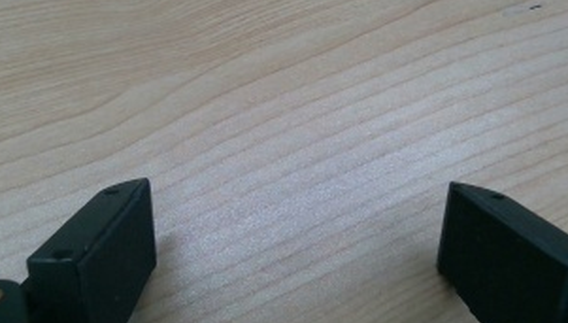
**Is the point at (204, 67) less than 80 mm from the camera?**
no

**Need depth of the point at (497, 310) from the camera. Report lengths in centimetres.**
The depth is 7.6 cm.

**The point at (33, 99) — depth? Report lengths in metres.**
0.127 m.

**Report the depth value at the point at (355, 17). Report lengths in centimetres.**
15.7 cm, roughly.

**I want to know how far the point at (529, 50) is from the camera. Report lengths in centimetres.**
Estimated at 15.5 cm.

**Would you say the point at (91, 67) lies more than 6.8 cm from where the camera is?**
yes

